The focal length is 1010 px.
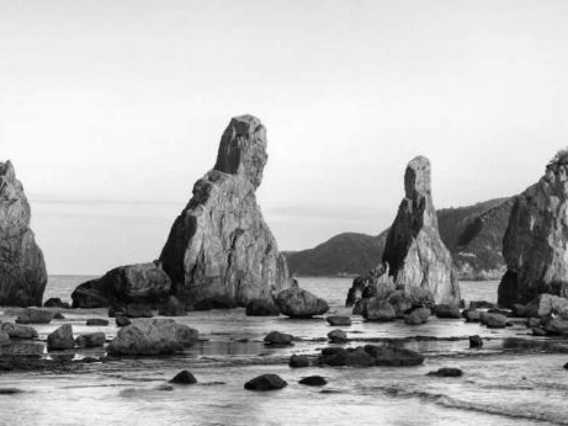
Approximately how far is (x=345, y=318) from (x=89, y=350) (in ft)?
111

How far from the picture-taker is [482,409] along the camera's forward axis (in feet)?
90.9

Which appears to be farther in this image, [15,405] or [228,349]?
[228,349]

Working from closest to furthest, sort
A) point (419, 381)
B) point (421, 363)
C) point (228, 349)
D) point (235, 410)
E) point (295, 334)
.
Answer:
point (235, 410)
point (419, 381)
point (421, 363)
point (228, 349)
point (295, 334)

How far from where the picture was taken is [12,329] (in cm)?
5300

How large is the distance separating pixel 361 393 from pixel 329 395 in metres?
1.35

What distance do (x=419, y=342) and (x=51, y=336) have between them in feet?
69.2

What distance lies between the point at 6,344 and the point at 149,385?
1570cm

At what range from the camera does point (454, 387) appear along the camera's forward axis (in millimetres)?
33411

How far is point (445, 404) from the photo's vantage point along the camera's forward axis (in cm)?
2864

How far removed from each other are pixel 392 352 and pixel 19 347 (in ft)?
54.1

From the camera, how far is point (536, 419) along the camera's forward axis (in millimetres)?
25863

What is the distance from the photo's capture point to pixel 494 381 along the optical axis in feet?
118

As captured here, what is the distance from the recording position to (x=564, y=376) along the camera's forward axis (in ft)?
124

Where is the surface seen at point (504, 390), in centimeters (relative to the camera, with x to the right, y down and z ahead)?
(722, 583, 3261)

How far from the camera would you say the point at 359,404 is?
93.5 feet

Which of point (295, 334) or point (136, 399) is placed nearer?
point (136, 399)

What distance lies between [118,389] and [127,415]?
6.09 metres

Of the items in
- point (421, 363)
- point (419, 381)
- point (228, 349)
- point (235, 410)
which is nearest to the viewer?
point (235, 410)

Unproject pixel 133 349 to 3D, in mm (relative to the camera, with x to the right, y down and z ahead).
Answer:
(-6754, 6123, 45101)

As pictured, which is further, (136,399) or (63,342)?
(63,342)

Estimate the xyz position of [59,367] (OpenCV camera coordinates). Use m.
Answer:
(-8.63, 5.96, 38.66)

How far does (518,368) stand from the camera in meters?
41.1
